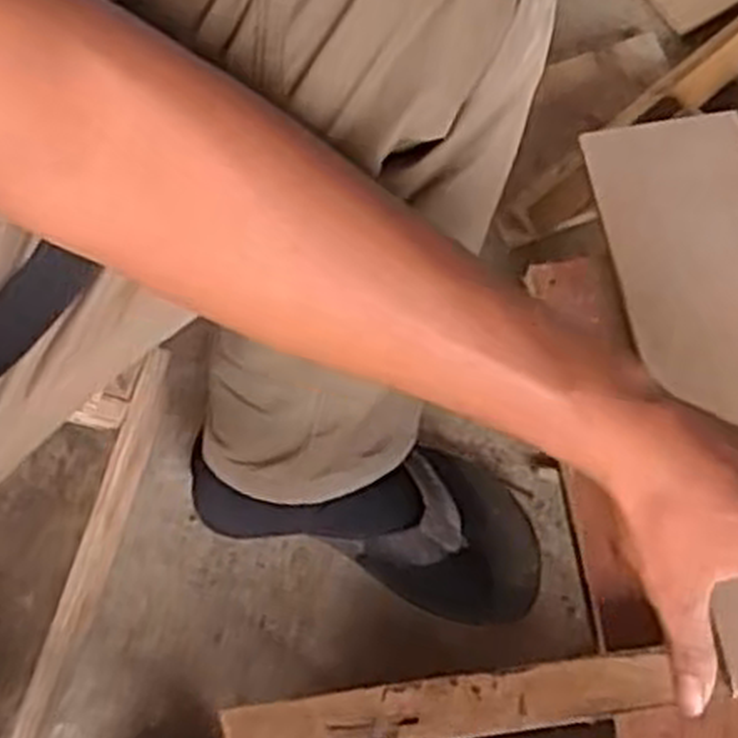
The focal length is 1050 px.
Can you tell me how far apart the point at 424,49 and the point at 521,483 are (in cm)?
46.4

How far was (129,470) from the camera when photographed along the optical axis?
750mm

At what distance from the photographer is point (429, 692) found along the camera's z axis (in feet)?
1.749

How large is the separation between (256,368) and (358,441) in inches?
3.44

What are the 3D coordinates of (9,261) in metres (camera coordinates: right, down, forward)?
(-0.141, -0.043, 0.414)

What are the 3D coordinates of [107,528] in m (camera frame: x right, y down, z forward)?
(-0.183, 0.111, 0.744)

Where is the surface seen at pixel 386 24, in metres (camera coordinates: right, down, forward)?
(0.007, -0.131, 0.393)

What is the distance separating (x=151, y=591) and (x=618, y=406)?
1.578 ft

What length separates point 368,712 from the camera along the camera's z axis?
1.743 feet

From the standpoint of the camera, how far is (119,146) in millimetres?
315

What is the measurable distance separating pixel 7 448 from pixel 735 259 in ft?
1.351

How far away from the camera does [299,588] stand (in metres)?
0.785

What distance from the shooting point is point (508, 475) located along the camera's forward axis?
31.71 inches

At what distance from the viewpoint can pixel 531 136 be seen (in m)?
0.875

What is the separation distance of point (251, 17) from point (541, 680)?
1.137 feet

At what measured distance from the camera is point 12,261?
0.413 meters

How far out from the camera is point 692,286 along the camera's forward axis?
60.9cm
